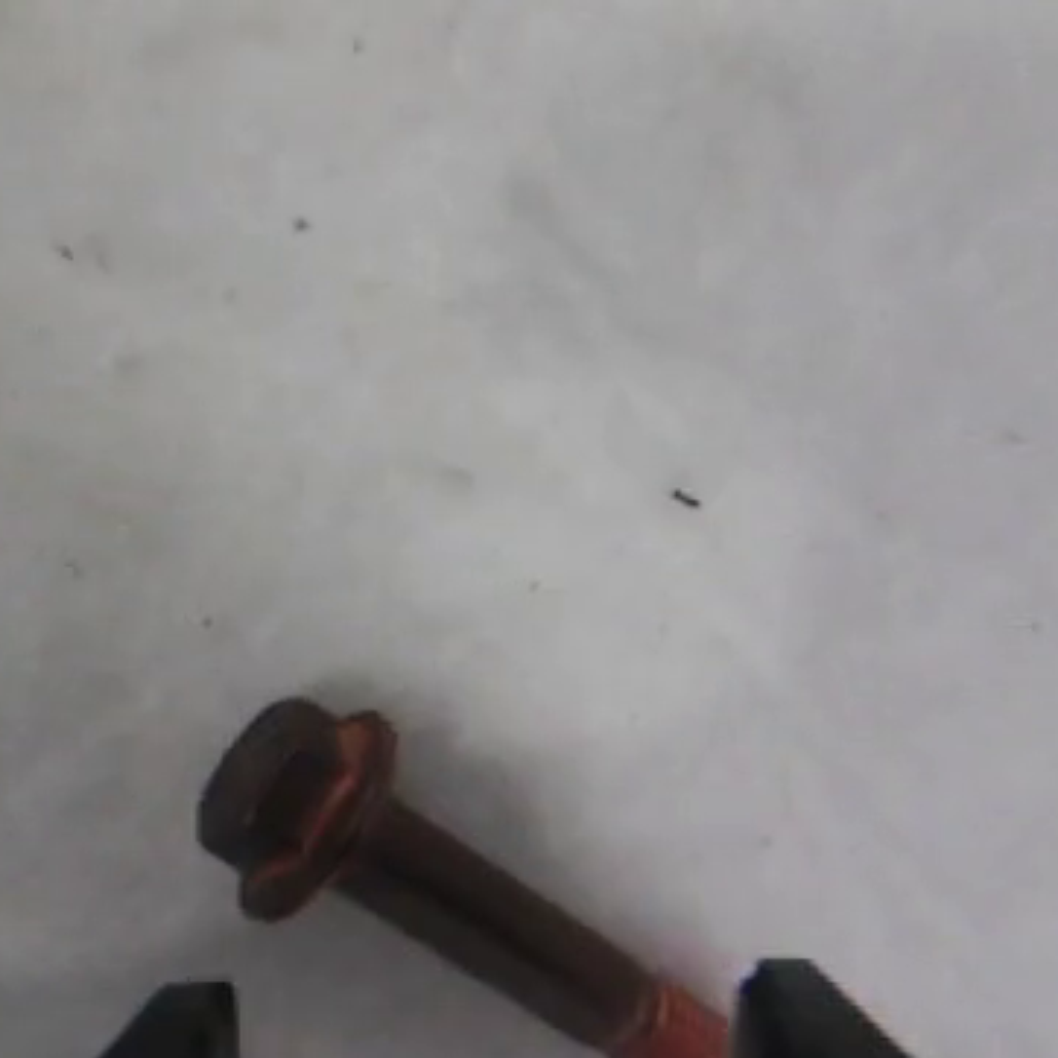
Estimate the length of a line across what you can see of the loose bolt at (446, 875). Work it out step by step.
Actual size ~ 5.7 cm
Endpoints: (215, 771), (683, 983)
Apparent size = sqrt((683 - 215)**2 + (983 - 771)**2) = 514 px
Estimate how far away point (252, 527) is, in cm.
14.2
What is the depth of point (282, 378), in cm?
13.9
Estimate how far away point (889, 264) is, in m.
0.144
